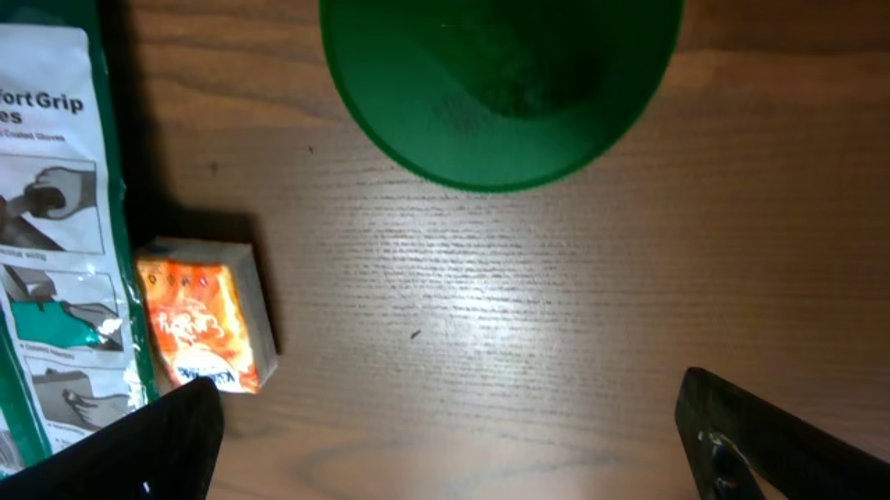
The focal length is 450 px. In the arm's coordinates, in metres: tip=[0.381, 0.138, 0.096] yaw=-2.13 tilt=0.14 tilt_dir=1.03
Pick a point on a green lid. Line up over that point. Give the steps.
Green lid: pixel (495, 89)
Spot straight below the gripper: (477, 225)
Gap right in the picture ≈ 0.008 m
Gap up in the picture ≈ 0.063 m
Picture right, in the arm's axes = (cos(yaw), sin(yaw)) = (cos(-2.13), sin(-2.13)) = (-0.531, -0.848)
Picture up, in the arm's axes = (-sin(yaw), cos(yaw)) = (0.848, -0.531)
Move = gap right × picture right + gap up × picture up = 0.008 × (-0.531, -0.848) + 0.063 × (0.848, -0.531) = (0.049, -0.040) m
Goal = tip + move = (0.381, 0.138) + (0.049, -0.040) = (0.430, 0.098) m
Length of the move = √(0.049² + (-0.040)²) = 0.063 m
Lined up already (within 0.02 m)? 0.063 ≥ 0.02, so no
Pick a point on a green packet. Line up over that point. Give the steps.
Green packet: pixel (75, 356)
Spot straight below the gripper: (477, 225)
Gap right in the picture ≈ -0.178 m
Gap up in the picture ≈ -0.059 m
Picture right, in the arm's axes = (cos(yaw), sin(yaw)) = (cos(-2.13), sin(-2.13)) = (-0.531, -0.848)
Picture up, in the arm's axes = (-sin(yaw), cos(yaw)) = (0.848, -0.531)
Move = gap right × picture right + gap up × picture up = -0.178 × (-0.531, -0.848) + (-0.059) × (0.848, -0.531) = (0.044, 0.182) m
Goal = tip + move = (0.381, 0.138) + (0.044, 0.182) = (0.425, 0.320) m
Length of the move = √(0.044² + 0.182²) = 0.187 m
Lined up already (within 0.02 m)? 0.187 ≥ 0.02, so no
